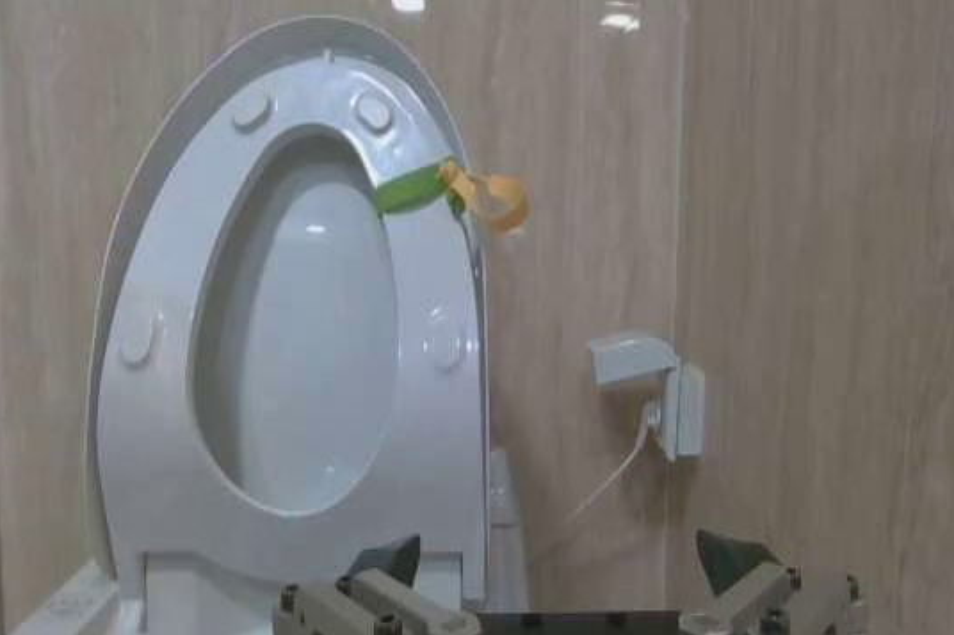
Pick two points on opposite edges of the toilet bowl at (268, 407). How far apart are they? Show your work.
Physical size ≈ 38.6 cm
Opposite edges: (90, 397), (486, 421)
Size in pixels = √((486 − 90)² + (421 − 397)²) = 397 px
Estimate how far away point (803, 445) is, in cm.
57.3
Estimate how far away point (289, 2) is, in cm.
89.9
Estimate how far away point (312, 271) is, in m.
0.654
